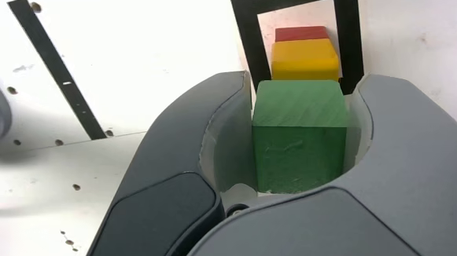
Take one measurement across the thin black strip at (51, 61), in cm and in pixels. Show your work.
True span: about 14.8 cm
Edges: (16, 0), (97, 138)
Span in pixels = sqrt((97 - 16)^2 + (138 - 0)^2) = 160 px
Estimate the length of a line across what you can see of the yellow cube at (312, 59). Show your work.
True span: about 4.1 cm
Edges: (272, 59), (338, 59)
Span in pixels = 338 - 272 = 66 px
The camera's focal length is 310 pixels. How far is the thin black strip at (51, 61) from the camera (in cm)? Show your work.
Distance = focal length * true span / span in pixels = 310 * 14.8 / 160 = 28.7 cm
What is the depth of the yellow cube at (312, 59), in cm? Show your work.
Distance = focal length * true span / span in pixels = 310 * 4.1 / 66 = 19.3 cm
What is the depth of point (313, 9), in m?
0.25
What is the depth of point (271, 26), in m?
0.26
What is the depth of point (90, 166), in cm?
35.2
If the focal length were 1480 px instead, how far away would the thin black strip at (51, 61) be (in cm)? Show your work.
Distance = focal length * true span / span in pixels = 1480 * 14.8 / 160 = 136.9 cm
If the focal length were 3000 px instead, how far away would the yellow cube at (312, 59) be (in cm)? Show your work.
Distance = focal length * true span / span in pixels = 3000 * 4.1 / 66 = 186.4 cm
